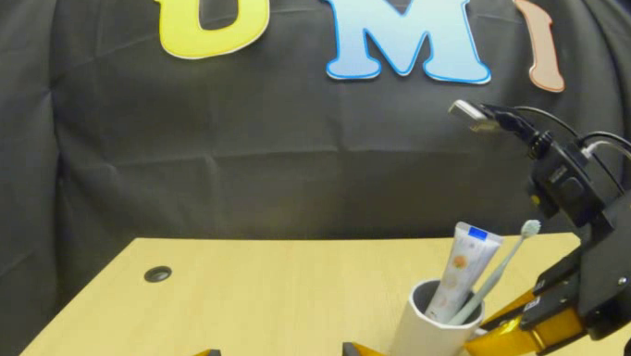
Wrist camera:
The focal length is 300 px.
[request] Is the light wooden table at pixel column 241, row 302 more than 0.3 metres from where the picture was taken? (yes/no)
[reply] yes
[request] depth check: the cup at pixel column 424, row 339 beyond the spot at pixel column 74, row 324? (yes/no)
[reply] no
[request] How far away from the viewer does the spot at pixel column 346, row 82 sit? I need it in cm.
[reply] around 64.6 centimetres
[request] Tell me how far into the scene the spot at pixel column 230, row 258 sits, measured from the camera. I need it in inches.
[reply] around 21.2 inches
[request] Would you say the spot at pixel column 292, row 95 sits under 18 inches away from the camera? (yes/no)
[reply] no
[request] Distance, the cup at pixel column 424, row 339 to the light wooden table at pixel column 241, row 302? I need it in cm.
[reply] around 29.3 centimetres
